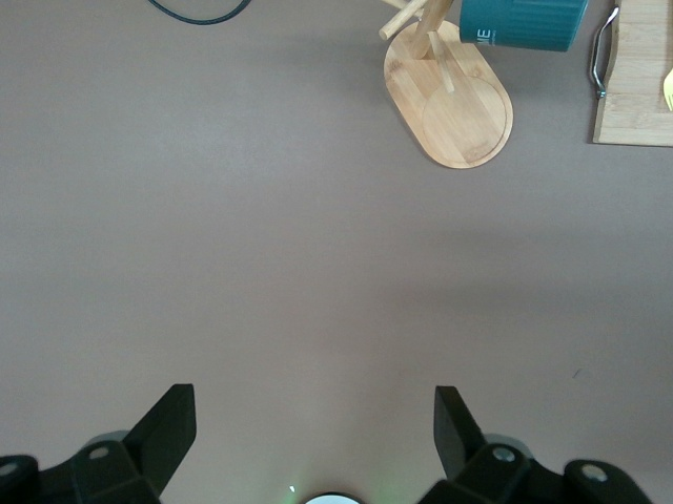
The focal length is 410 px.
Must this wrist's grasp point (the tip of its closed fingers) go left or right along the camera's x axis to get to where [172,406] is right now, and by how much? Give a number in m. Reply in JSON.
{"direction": "left", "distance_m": 0.044}

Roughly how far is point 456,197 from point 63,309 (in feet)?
2.174

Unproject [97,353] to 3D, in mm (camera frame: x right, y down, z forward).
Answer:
(-411, 164, 685)

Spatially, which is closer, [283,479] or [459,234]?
[459,234]

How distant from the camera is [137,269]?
655 millimetres

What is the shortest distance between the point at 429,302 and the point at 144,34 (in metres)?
0.586

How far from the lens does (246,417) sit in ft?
2.276

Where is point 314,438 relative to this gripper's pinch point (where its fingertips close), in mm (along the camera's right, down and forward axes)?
(-32, 249, 531)

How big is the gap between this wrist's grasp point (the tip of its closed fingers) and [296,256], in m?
0.483

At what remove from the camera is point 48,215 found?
2.116ft

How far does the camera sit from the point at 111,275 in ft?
2.160

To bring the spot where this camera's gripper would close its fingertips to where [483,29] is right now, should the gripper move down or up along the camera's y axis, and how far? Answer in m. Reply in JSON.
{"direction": "up", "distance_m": 0.270}

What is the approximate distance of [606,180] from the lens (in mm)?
597

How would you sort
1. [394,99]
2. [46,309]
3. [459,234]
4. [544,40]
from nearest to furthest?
[544,40] < [394,99] < [459,234] < [46,309]

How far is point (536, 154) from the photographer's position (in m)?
0.595

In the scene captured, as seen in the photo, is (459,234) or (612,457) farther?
(612,457)

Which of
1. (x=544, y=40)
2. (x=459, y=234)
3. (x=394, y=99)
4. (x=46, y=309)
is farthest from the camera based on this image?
(x=46, y=309)

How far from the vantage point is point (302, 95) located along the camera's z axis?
59.5 centimetres

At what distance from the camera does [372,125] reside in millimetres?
599

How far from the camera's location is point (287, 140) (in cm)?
60.8

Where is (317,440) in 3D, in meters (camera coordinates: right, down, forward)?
(-0.039, 0.316, 0.696)

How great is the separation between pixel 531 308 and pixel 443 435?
56.4 centimetres

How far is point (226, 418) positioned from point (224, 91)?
0.531m

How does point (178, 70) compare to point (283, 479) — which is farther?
point (283, 479)

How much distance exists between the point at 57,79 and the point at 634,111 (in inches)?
33.04

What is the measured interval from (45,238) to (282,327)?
1.337 feet

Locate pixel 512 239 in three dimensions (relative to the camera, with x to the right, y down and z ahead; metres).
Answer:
(0.263, -0.025, 0.619)
